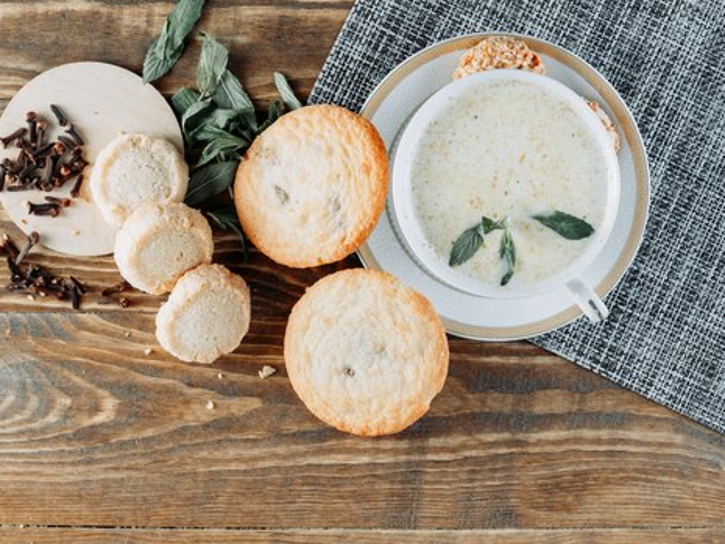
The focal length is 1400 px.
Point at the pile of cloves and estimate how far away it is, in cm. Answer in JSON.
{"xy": [42, 276], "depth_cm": 72.5}
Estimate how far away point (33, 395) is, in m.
0.735
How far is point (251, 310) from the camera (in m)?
0.728
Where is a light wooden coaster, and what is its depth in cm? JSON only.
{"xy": [97, 125], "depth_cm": 71.9}
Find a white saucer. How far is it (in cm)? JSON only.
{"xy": [530, 307], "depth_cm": 68.9}
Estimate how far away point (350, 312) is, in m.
0.688
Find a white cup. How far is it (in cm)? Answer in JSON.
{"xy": [429, 251], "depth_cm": 65.2}
